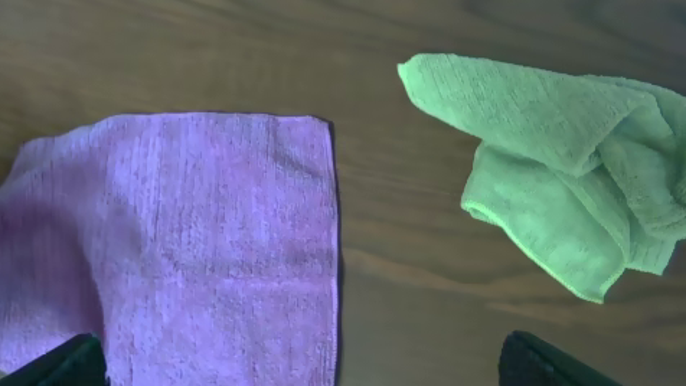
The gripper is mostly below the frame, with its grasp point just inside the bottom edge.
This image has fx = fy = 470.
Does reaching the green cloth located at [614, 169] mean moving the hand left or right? right
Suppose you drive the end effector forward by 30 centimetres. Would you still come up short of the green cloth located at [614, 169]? no
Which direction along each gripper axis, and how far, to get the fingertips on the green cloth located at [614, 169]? right 22.6 centimetres, then down 4.9 centimetres, then forward 24.0 centimetres
